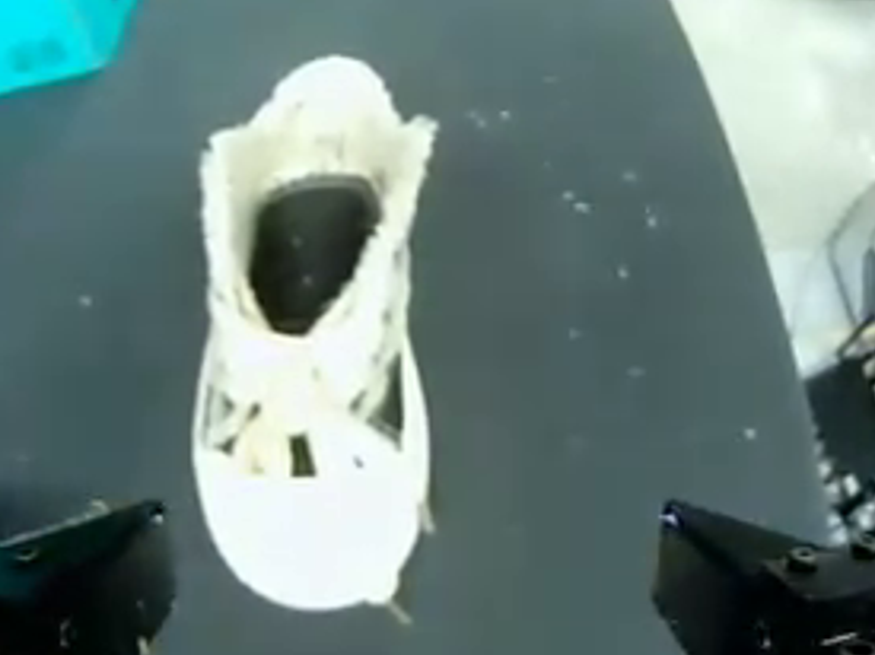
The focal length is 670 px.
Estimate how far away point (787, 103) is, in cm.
137.8
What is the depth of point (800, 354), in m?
0.971
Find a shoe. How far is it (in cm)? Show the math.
Location: (310, 405)
Endpoints: (212, 332), (406, 335)
Span in the image = √((406 − 212)² + (335 − 332)²) = 194 px
Real span ≈ 7.1 cm
Distance from the camera = focal length × real span ÷ span in the image = 670 × 7.1 ÷ 194 = 24.5 cm
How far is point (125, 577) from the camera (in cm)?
9.0
